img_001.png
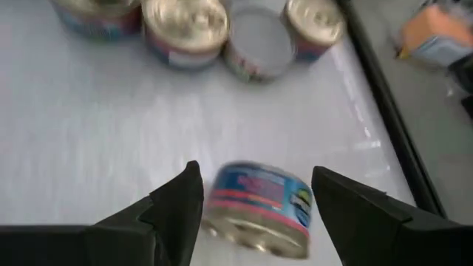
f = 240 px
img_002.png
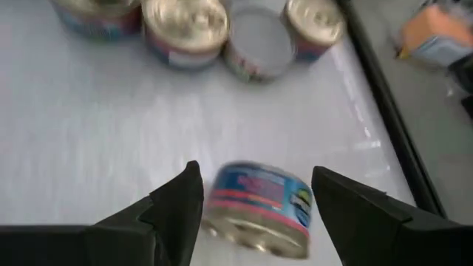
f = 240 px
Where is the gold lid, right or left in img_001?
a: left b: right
b
